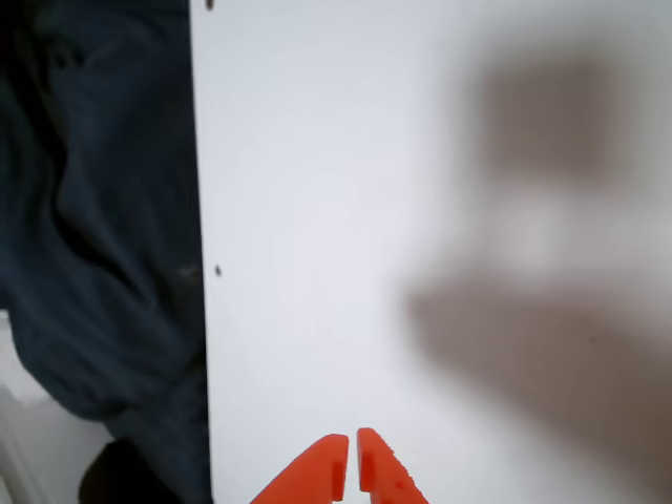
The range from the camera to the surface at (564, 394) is 0.134 m.
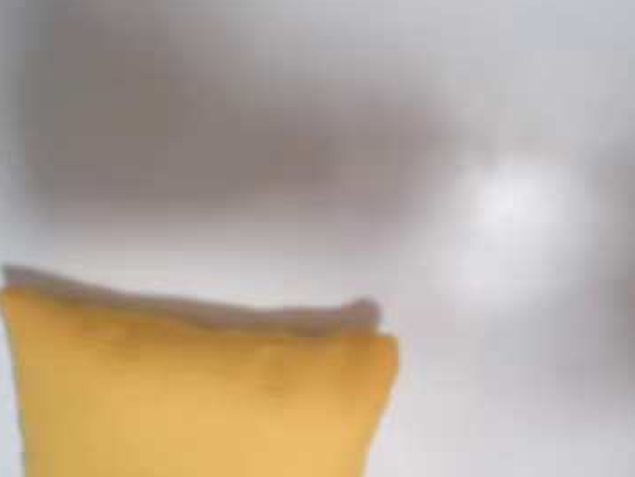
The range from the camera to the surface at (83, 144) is 0.177 m.
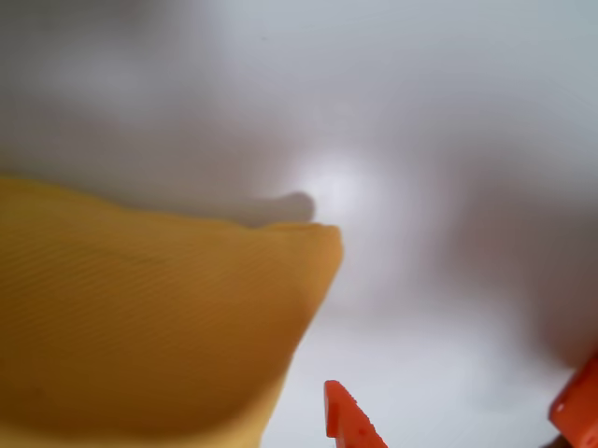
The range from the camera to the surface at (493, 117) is 0.096 m.
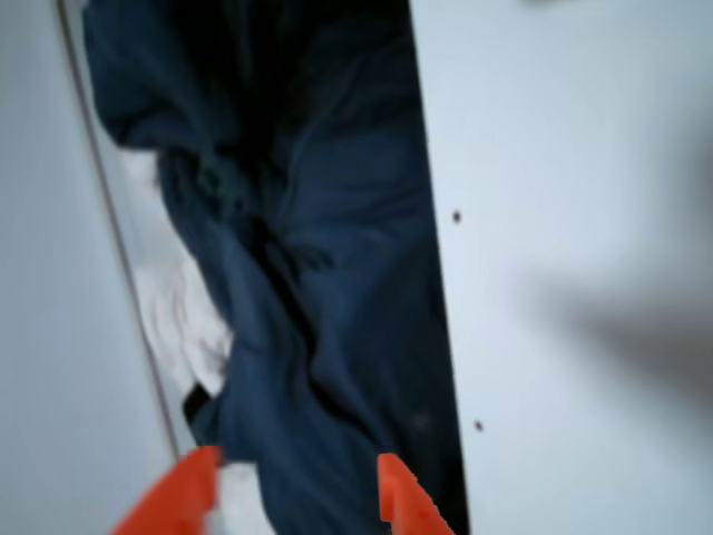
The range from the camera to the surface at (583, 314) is 0.215 m.
